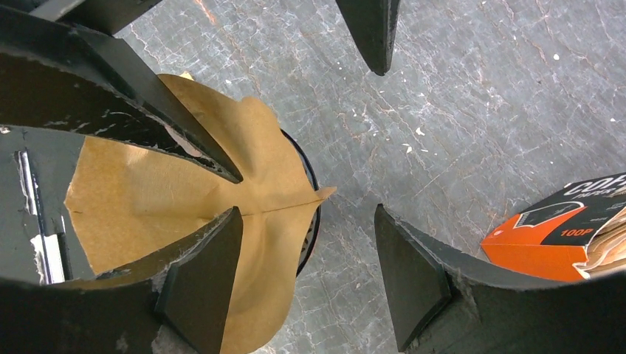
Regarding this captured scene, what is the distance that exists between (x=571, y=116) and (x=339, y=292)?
0.34 metres

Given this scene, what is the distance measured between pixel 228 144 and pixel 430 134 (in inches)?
10.96

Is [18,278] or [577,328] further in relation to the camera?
[18,278]

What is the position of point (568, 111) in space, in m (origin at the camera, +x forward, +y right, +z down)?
(0.374, 0.304, -0.079)

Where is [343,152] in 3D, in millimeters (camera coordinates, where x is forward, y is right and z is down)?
(356, 36, -29)

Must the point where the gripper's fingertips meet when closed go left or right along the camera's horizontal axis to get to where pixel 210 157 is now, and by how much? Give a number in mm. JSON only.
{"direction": "left", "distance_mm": 39}

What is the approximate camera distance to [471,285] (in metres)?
0.06

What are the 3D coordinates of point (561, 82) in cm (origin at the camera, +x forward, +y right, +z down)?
(38.2, 30.2, -11.5)

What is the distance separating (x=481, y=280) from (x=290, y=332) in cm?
29.1

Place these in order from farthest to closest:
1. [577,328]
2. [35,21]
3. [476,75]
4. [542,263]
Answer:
1. [476,75]
2. [542,263]
3. [35,21]
4. [577,328]

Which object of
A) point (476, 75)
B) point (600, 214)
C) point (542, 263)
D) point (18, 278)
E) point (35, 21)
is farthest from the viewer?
point (476, 75)

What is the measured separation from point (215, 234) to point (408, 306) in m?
0.07

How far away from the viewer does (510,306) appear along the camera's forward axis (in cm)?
4.9

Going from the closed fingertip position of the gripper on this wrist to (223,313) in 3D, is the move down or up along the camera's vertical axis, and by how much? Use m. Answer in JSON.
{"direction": "down", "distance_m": 0.033}

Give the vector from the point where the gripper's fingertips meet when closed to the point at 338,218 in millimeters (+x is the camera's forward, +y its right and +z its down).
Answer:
(192, 30, 27)

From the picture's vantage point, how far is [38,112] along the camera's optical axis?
0.07m

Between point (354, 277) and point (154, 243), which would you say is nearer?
point (154, 243)

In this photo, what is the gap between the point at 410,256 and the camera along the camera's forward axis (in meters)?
0.10

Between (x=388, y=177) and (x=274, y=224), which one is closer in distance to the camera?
(x=274, y=224)

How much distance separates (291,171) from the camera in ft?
0.47

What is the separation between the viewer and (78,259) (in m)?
0.32

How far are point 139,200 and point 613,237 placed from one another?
0.990 ft

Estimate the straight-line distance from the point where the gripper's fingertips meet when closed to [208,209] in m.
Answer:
0.06

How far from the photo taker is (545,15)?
40.0 cm

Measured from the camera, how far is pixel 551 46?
39.1cm

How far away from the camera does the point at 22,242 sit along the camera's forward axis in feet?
1.06

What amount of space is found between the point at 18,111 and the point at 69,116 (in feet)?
0.03
